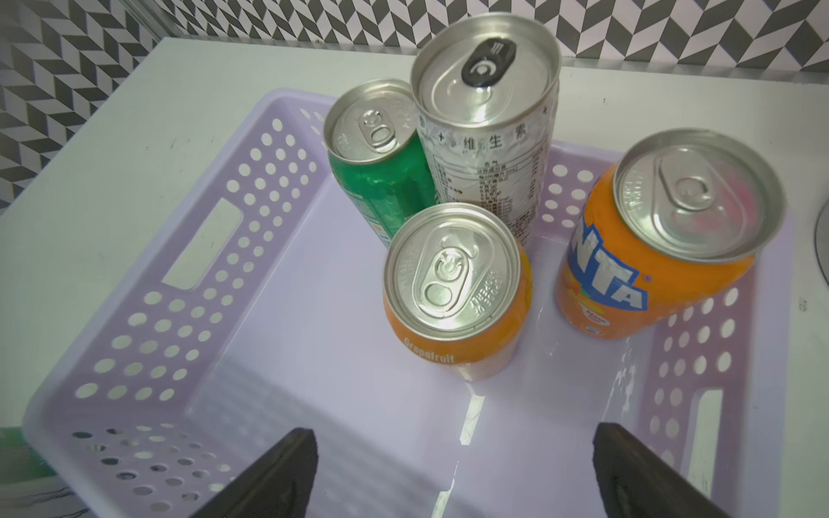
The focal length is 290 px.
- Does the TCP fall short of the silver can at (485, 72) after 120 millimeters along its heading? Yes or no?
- No.
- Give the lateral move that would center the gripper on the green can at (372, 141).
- Left by 3.6 centimeters.
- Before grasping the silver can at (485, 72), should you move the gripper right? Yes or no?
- Yes.
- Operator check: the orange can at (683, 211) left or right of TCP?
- Right.
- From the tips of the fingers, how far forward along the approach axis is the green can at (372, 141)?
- 9.5 centimeters.
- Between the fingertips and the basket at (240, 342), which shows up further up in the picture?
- The basket at (240, 342).
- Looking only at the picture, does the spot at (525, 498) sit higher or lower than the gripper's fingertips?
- Lower.
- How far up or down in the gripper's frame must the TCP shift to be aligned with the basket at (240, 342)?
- Down by 7.3 centimeters.
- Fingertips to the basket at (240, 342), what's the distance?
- 22.8 centimeters.
